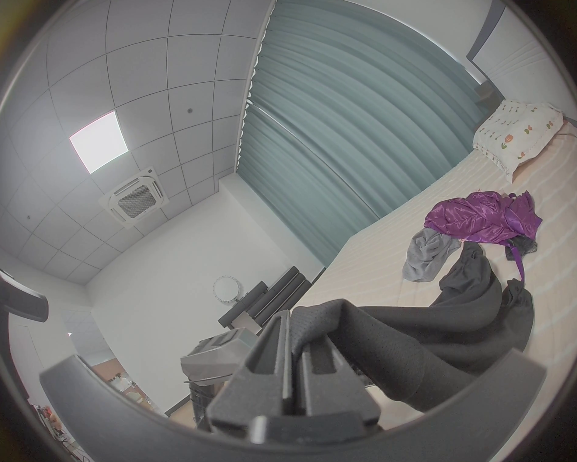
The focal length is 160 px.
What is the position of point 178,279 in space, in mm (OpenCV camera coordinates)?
(-2056, 904, 2497)

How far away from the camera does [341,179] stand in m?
1.82

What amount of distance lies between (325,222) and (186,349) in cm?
326.1

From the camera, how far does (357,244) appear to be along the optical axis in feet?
4.62

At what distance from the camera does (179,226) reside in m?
2.86

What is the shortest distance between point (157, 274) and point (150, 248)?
1.821 ft

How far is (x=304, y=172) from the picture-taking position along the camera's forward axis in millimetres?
2143

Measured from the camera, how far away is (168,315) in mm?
2211

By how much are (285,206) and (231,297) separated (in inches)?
76.50

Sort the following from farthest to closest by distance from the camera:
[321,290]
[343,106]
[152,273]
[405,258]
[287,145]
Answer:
[152,273], [287,145], [343,106], [321,290], [405,258]

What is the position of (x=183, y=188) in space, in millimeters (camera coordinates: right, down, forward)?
(-1932, -774, 2521)

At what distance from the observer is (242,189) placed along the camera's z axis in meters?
3.23

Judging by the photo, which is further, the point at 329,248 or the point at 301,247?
the point at 301,247

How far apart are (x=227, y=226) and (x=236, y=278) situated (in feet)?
3.51

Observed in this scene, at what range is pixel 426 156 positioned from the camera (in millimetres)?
1043

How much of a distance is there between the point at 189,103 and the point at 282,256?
287.0 cm

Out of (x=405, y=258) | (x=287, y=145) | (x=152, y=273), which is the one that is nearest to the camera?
(x=405, y=258)

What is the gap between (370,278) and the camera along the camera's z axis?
0.73 meters

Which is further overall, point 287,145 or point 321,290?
point 287,145

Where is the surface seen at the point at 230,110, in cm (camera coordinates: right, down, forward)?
(-89.1, -184.1, 196.1)

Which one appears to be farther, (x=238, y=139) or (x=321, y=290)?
(x=238, y=139)

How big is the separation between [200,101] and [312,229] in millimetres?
2562

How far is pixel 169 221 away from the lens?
2.83 metres
